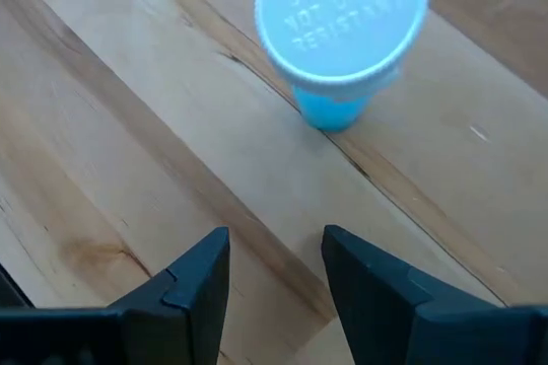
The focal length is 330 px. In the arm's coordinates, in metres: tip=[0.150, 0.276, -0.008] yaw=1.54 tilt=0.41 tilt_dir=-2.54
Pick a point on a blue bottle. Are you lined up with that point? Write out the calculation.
Blue bottle: at (341, 45)
Going straight down, the gripper lands at: (285, 234)
Offset right in the image ≈ 0.018 m
Offset up in the image ≈ 0.043 m
Image right, in the arm's axes = (cos(yaw), sin(yaw)) = (cos(1.54), sin(1.54)) = (0.031, 1.000)
Image up, in the arm's axes = (-sin(yaw), cos(yaw)) = (-1.000, 0.031)
Move = offset right × image right + offset up × image up = 0.018 × (0.031, 1.000) + 0.043 × (-1.000, 0.031) = (-0.042, 0.019) m
Goal = tip + move = (0.150, 0.276) + (-0.042, 0.019) = (0.108, 0.295) m
Length of the move = √((-0.042)² + 0.019²) = 0.046 m
Lined up (within 0.02 m)? 0.046 ≥ 0.02, so no
